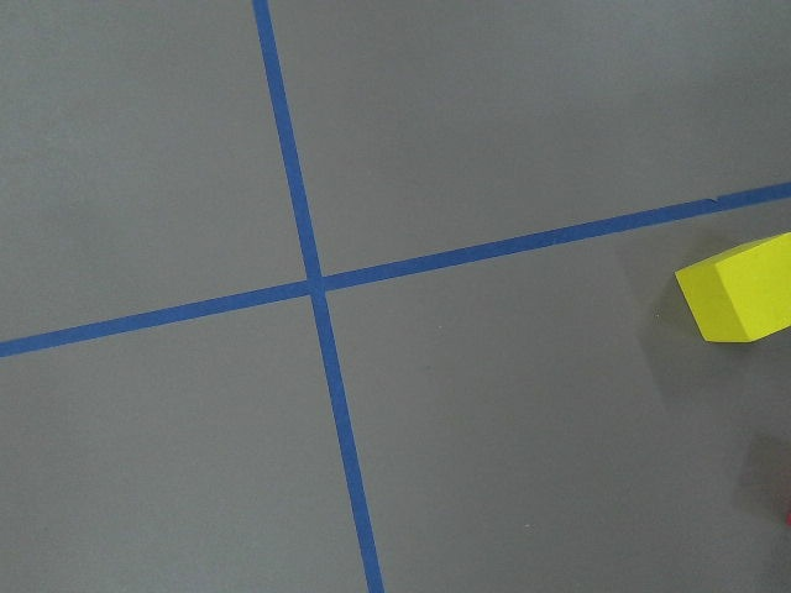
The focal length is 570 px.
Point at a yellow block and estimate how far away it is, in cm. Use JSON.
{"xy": [737, 290], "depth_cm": 32.4}
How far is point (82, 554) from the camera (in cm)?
37.6
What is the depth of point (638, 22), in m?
0.380
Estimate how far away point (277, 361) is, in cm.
37.8
